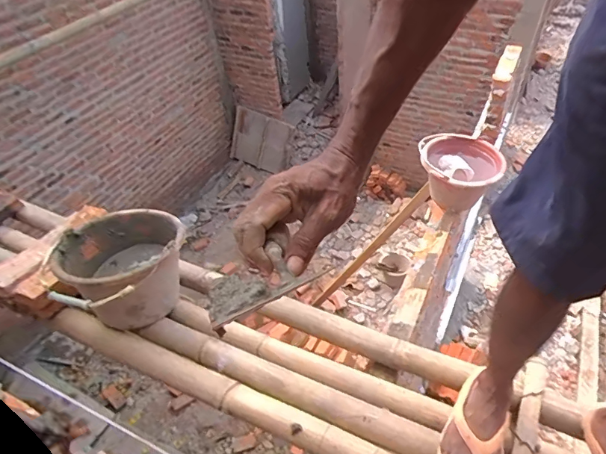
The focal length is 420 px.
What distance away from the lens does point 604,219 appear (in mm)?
412

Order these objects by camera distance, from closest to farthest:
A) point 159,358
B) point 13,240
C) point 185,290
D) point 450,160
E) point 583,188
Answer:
point 583,188 < point 159,358 < point 185,290 < point 450,160 < point 13,240

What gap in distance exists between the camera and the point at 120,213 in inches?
42.86

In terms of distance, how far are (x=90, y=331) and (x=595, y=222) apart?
107.4 cm

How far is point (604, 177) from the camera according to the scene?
0.40 meters

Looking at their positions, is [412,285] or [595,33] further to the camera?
[412,285]

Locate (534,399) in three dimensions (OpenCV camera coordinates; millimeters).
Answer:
(446, 333, 771)

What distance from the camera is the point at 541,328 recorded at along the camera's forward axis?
56.2 cm

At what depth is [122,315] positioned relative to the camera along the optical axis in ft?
3.12

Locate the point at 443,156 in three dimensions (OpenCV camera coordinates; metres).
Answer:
(0.436, -0.219, 1.264)

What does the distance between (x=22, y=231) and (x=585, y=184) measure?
4.942 ft

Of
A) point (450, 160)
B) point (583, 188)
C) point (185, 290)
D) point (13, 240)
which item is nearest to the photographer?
point (583, 188)

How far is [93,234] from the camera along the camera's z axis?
104.9 centimetres

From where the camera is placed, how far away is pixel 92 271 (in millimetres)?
1075

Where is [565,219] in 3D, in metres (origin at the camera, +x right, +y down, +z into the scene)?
(0.283, -0.008, 0.429)

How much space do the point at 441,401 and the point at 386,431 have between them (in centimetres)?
12.7

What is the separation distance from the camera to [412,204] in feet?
6.98

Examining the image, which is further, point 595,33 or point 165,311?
point 165,311

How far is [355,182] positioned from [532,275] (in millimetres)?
248

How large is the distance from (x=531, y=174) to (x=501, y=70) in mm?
1753

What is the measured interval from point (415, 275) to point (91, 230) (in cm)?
82.5

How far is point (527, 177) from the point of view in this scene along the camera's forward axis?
503mm

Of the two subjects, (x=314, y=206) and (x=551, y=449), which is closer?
(x=314, y=206)
